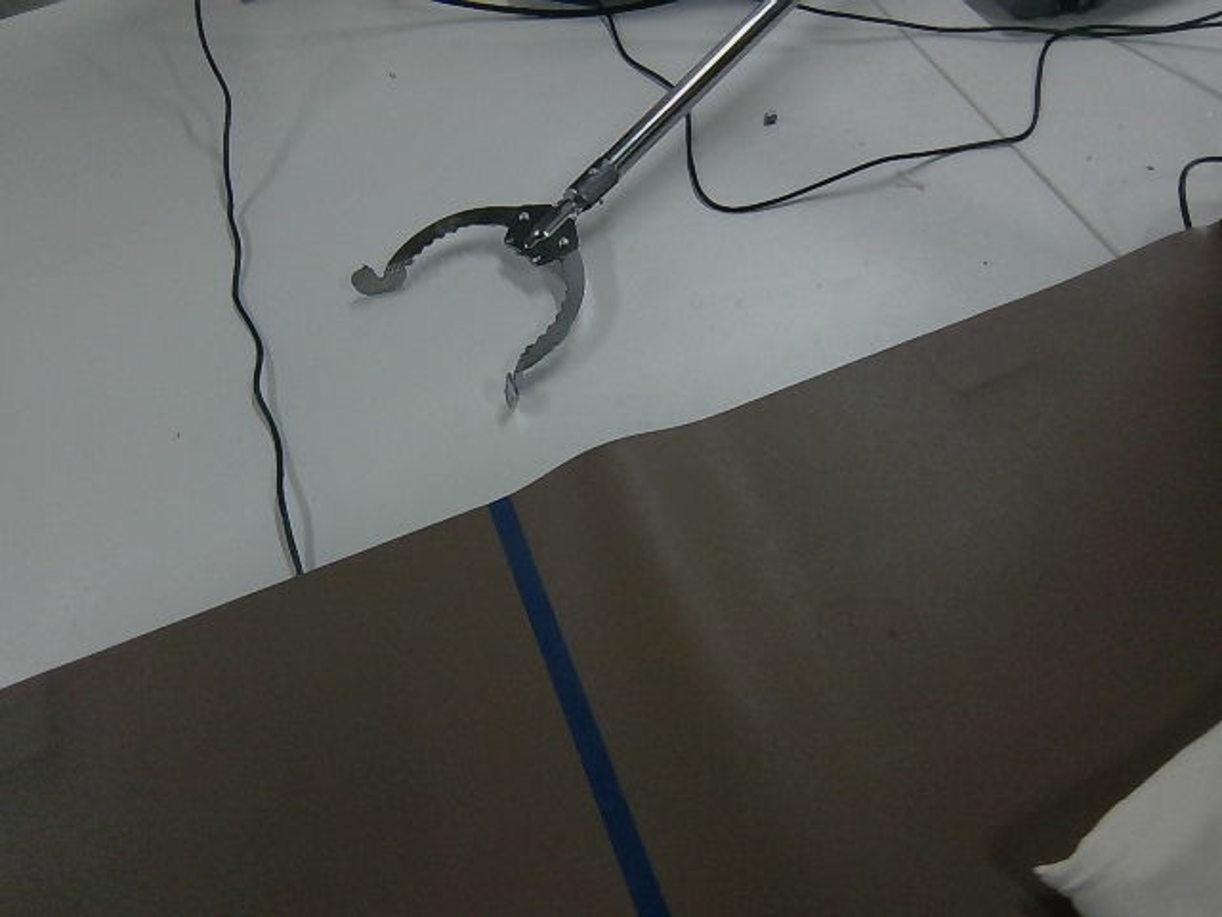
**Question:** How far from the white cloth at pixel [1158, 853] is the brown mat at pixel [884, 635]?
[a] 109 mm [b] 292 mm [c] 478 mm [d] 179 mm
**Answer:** a

